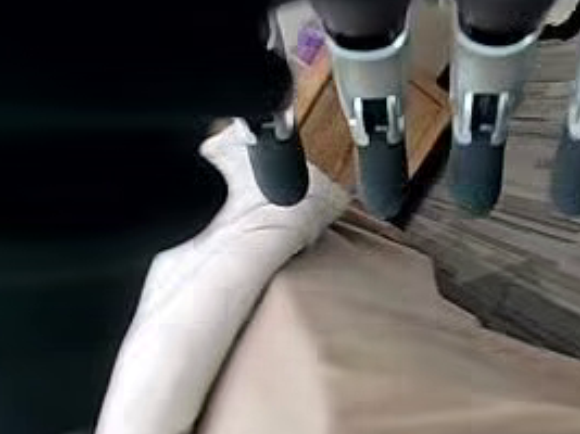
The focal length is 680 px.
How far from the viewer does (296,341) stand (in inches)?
15.33

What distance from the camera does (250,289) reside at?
47.9cm

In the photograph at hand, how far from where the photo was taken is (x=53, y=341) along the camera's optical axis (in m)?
0.068

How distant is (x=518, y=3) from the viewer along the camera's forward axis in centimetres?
11.3

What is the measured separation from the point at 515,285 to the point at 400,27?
1.052m

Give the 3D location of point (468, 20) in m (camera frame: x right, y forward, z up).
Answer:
(0.034, 0.135, 0.037)

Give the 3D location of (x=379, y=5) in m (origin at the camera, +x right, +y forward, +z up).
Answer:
(0.016, 0.125, 0.036)

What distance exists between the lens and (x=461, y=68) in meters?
0.148

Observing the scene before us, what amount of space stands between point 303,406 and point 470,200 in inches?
7.28

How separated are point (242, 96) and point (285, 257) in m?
0.453

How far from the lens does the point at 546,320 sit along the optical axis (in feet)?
3.313

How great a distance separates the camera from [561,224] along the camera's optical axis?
1108mm

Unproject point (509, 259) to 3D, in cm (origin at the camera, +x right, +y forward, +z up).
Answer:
(38.9, 118.0, -7.3)

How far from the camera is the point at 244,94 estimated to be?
7.1cm

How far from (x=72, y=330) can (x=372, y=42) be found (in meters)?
0.095

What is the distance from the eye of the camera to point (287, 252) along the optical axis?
52.7 centimetres
